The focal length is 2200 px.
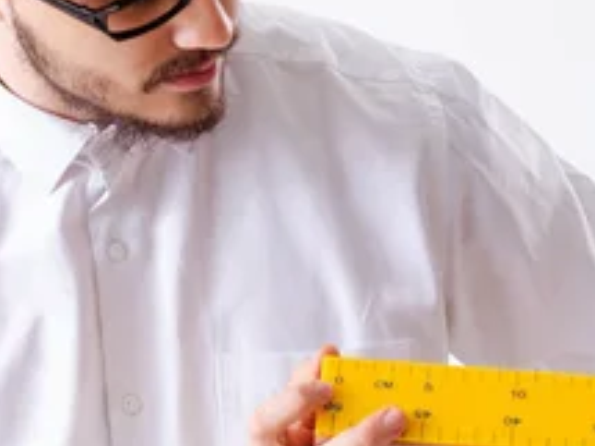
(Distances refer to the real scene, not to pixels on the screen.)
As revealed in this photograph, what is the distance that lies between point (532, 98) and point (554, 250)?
185 centimetres

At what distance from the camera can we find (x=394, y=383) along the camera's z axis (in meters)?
1.49

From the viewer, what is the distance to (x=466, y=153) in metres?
1.79

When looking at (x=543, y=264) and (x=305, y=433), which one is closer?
(x=305, y=433)

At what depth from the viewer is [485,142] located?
5.90ft

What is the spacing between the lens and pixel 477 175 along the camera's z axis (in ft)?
5.87

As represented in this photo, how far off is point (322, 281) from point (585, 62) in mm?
1985

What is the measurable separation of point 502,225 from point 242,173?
22 centimetres

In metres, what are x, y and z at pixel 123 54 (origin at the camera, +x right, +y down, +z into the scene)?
(-0.12, -0.12, 1.56)

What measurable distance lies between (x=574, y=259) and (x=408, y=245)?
6.1 inches

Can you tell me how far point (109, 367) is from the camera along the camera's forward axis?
65.6 inches

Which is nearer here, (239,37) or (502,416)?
(502,416)

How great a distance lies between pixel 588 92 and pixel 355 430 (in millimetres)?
2283

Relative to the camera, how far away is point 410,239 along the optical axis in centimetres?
174

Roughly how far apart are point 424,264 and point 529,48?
1.94 m

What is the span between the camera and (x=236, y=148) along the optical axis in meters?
1.74

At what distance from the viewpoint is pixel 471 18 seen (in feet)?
11.9

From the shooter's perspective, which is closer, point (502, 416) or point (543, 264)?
point (502, 416)

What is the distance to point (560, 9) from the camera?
143 inches

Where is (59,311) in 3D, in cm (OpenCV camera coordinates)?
(-18, 7, 166)

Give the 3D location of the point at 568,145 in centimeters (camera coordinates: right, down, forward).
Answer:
(45, -13, 363)
